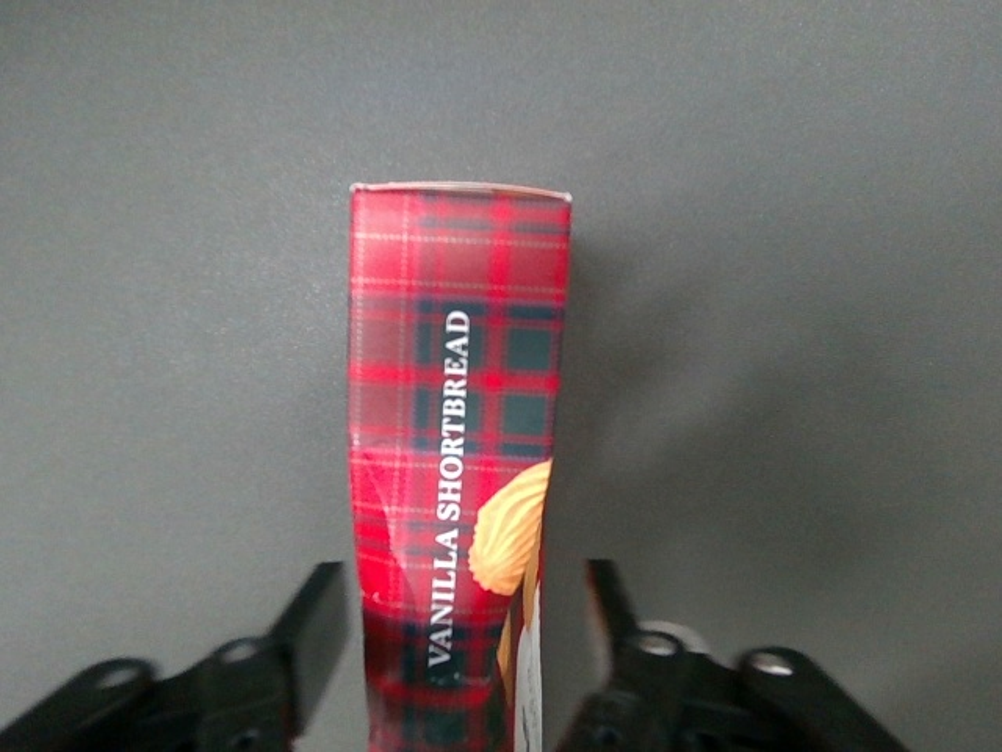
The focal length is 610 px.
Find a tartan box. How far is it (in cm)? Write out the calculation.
Pixel: (457, 274)
Endpoints: (350, 465), (525, 469)
Apparent size = √((525 - 350)² + (469 - 465)²) = 175 px
Actual size ≈ 3.2 cm
Depth = focal length · actual size / apparent size = 610 · 3.2 / 175 = 11.2 cm
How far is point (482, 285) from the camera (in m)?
0.105
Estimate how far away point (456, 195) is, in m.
0.102
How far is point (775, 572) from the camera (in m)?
0.220
